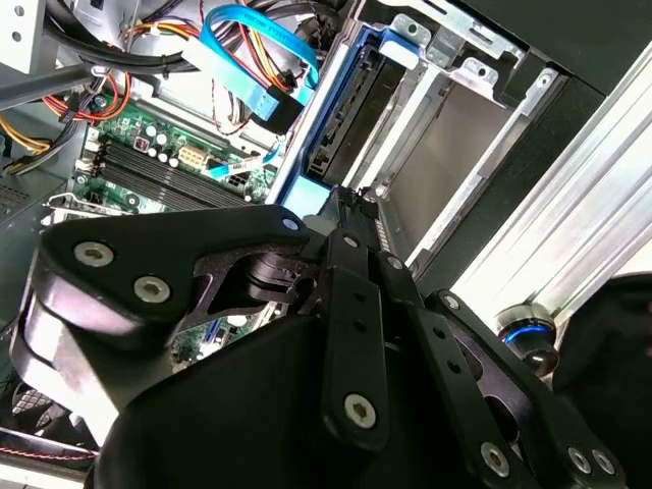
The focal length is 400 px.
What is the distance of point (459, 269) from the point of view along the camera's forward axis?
0.671ft

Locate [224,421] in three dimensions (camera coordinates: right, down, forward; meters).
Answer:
(-0.015, 0.027, 0.060)

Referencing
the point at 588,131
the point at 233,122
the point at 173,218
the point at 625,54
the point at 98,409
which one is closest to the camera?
the point at 98,409

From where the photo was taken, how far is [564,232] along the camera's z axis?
0.391 m

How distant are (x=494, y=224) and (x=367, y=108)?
82mm

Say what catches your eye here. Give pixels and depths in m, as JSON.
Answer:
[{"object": "disk", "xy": [346, 116], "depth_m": 0.187}]

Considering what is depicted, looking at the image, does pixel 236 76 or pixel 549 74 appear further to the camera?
pixel 549 74

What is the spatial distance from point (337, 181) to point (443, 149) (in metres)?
0.113

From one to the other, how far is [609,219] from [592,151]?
76 mm

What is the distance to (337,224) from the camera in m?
0.137

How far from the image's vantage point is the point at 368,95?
0.597 ft

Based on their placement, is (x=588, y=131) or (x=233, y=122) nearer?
(x=233, y=122)

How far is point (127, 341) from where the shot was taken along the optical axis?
0.067 meters

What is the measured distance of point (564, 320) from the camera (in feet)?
1.444

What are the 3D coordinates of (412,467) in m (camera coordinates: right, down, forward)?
(0.015, 0.038, 0.067)

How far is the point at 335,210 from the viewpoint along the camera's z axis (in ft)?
0.486

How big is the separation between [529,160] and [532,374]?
10.8 centimetres

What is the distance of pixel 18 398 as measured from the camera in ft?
1.047
